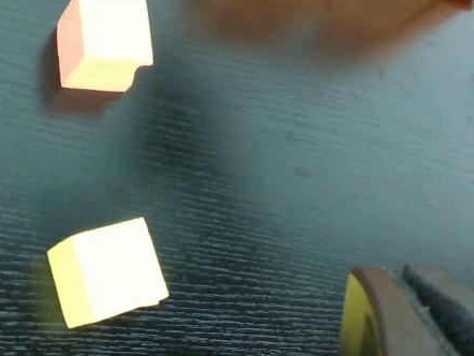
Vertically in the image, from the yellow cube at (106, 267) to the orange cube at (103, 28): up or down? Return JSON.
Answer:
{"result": "up"}
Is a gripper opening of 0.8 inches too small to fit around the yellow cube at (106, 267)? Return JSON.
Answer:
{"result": true}
